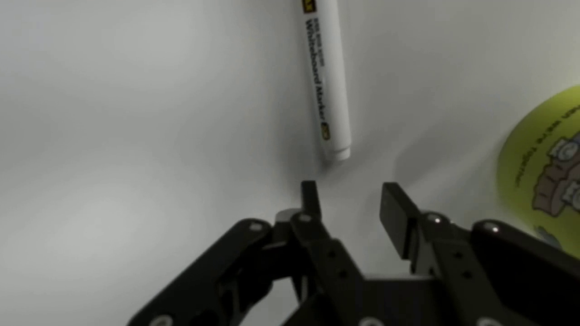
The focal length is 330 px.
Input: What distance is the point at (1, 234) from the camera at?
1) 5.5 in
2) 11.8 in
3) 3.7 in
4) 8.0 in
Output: 4
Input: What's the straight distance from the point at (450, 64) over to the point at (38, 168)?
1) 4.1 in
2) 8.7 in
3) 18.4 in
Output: 2
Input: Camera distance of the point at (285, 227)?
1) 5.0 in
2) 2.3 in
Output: 1
